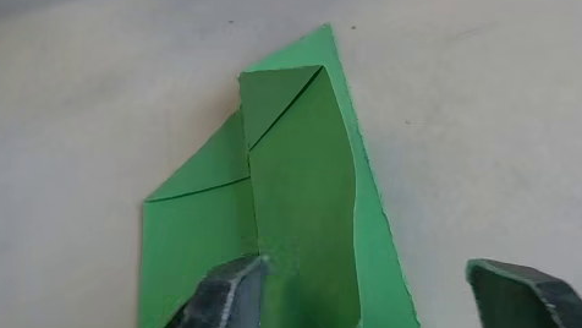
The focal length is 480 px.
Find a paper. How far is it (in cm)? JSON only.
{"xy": [280, 186], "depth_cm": 13.5}
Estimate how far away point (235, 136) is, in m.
0.164
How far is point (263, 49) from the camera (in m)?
0.193
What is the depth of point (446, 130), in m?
0.153
